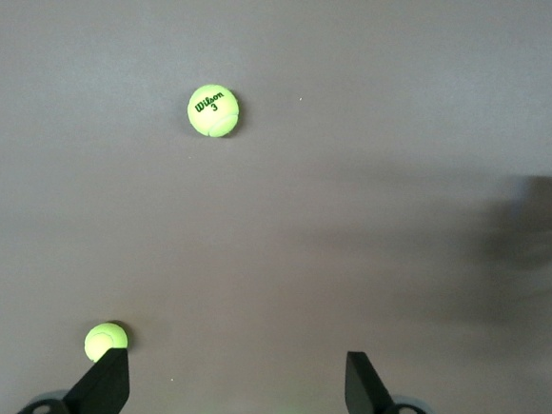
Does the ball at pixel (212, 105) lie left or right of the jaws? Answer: left
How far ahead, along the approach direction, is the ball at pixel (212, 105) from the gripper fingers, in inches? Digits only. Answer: 13.1
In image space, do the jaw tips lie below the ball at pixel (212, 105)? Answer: yes
